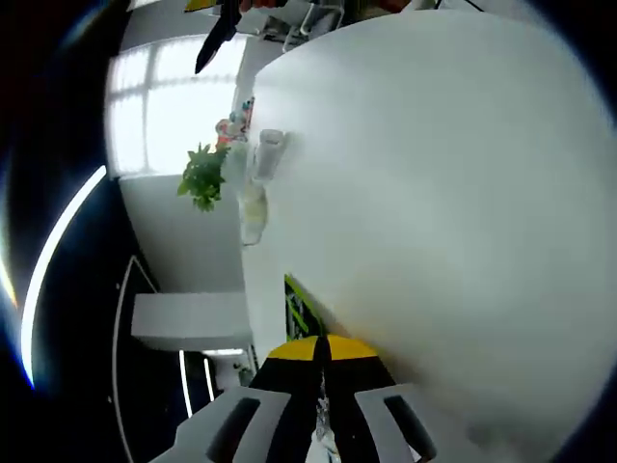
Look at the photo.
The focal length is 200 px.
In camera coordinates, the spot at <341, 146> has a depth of 11.1 cm.
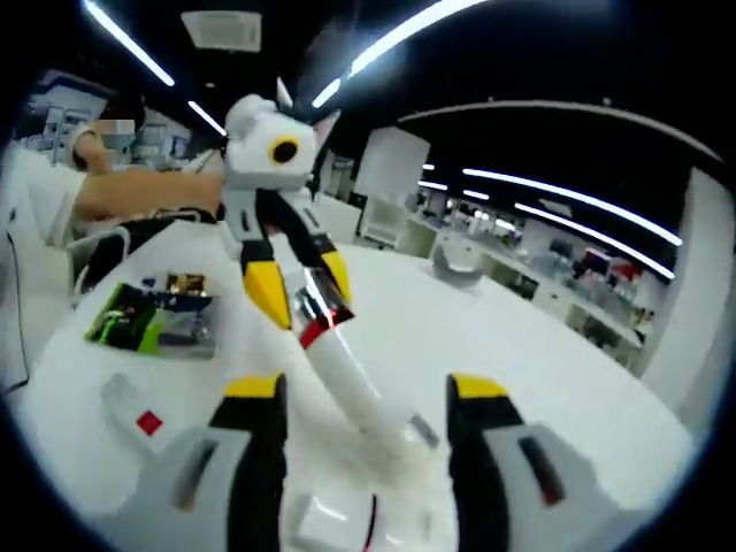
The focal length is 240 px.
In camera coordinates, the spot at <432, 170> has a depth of 523.2 cm.
